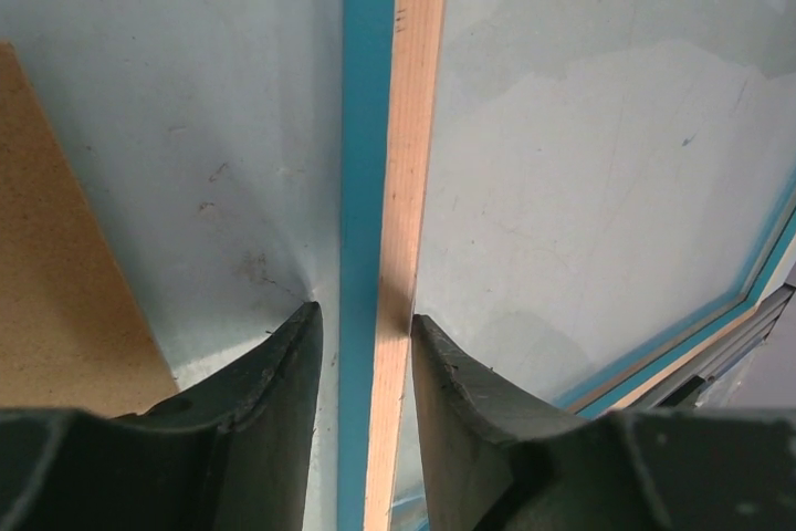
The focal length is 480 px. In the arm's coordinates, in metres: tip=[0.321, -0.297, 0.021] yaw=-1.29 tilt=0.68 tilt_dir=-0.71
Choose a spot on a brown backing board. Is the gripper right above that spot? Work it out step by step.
Brown backing board: at (23, 331)
Where the gripper would land: (351, 314)
Gap right in the image ≈ -0.083 m
Gap up in the image ≈ 0.027 m, ignoring height (the point only appears below the landing spot because of the viewpoint)
Image right, in the arm's axes = (cos(yaw), sin(yaw)) = (cos(-1.29), sin(-1.29)) = (0.277, -0.961)
Image up, in the arm's axes = (-sin(yaw), cos(yaw)) = (0.961, 0.277)
Move = gap right × image right + gap up × image up = -0.083 × (0.277, -0.961) + 0.027 × (0.961, 0.277) = (0.003, 0.087) m
Target = tip + move = (0.321, -0.297) + (0.003, 0.087) = (0.324, -0.210) m
Distance to move = √(0.003² + 0.087²) = 0.087 m
Lined up (within 0.02 m)? 0.087 ≥ 0.02, so no
